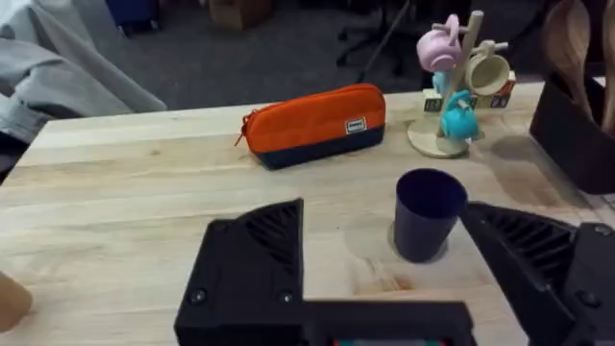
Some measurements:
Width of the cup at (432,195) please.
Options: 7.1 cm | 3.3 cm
7.1 cm
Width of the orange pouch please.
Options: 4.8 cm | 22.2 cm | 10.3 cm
10.3 cm
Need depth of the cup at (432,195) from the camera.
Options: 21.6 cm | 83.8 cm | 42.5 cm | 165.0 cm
42.5 cm
